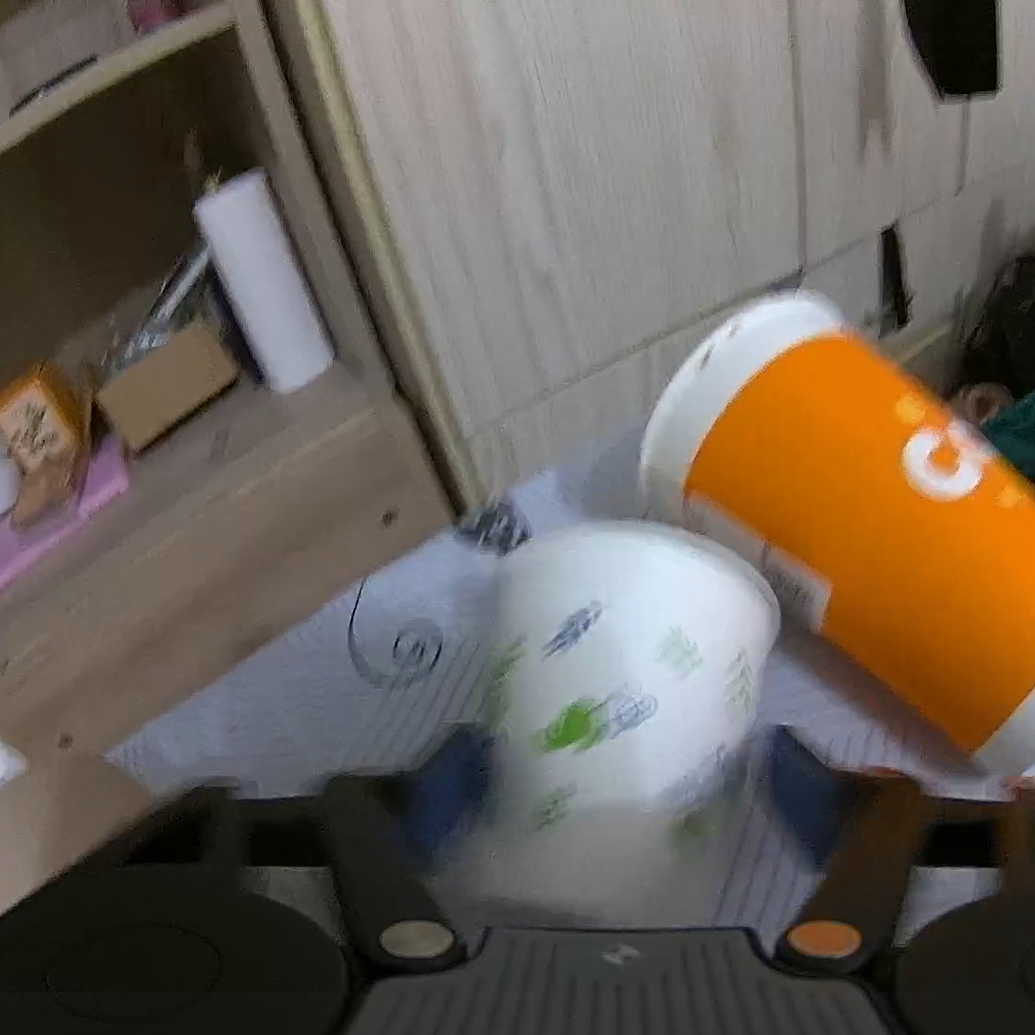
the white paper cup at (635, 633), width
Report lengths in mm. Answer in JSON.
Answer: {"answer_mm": 56}
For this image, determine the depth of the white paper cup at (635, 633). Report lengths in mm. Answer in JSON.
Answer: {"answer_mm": 141}
